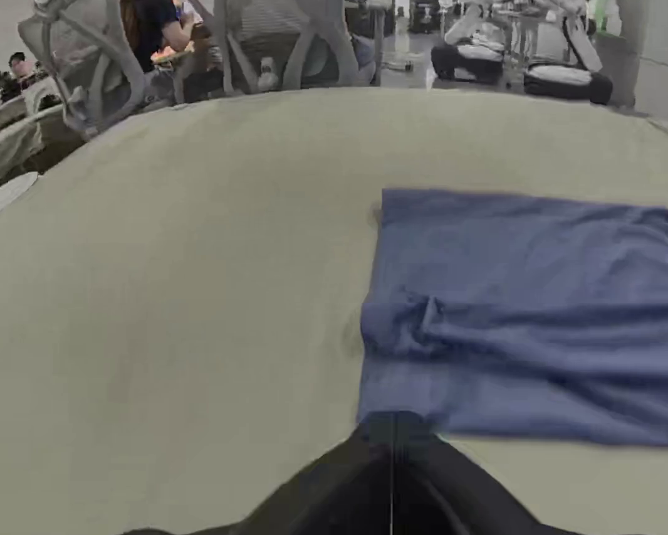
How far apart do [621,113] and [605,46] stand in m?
2.803

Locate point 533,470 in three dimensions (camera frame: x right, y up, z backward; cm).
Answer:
(10.6, -11.4, -15.4)

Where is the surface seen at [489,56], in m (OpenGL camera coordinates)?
(1.384, 1.992, -2.736)

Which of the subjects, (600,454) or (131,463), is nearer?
(600,454)

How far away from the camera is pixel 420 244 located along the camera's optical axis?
31.2 centimetres

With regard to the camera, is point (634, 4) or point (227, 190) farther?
point (634, 4)

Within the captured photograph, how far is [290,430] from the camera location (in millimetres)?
197

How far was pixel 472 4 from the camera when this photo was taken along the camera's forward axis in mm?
2541

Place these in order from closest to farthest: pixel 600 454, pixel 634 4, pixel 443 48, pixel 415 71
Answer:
pixel 600 454 < pixel 634 4 < pixel 443 48 < pixel 415 71

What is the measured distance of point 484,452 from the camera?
16.9 centimetres

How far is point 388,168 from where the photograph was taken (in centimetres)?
45.4

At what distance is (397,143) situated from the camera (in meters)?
0.524

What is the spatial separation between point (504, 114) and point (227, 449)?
2.436 ft

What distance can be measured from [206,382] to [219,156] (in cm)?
43.0

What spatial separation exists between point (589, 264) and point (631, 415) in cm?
14.8

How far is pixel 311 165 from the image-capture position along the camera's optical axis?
48.4 cm

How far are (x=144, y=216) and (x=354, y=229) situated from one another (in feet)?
0.936

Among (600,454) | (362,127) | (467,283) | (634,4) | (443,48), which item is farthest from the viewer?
(443,48)

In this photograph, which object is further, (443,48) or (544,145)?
(443,48)

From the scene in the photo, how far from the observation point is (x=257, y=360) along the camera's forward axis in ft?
0.787

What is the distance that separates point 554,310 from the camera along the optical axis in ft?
0.747

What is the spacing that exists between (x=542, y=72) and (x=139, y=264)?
9.363ft

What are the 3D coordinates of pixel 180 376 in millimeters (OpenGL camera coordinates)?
(-111, -76, -235)
